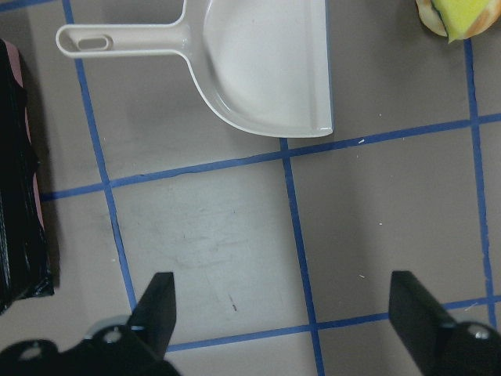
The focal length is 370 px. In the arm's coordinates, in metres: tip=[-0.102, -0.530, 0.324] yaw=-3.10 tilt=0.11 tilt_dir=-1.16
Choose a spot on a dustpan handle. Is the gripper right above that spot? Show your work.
Dustpan handle: pixel (79, 41)
Going straight down, the gripper lands at: (282, 192)
Error right in the image: about -0.207 m
Error up in the image: about 0.171 m
Image right, in the arm's axes = (cos(yaw), sin(yaw)) = (cos(-3.10), sin(-3.10)) = (-0.999, -0.042)
Image up, in the arm's axes = (-sin(yaw), cos(yaw)) = (0.042, -0.999)
Move = error right * image right + error up * image up = -0.207 * (-0.999, -0.042) + 0.171 * (0.042, -0.999) = (0.214, -0.162) m
New position = tip + move = (-0.102, -0.530) + (0.214, -0.162) = (0.112, -0.692) m
Length of the move = sqrt(0.214^2 + (-0.162)^2) = 0.268 m
Lined up (within 0.02 m)? 0.268 >= 0.02, so no
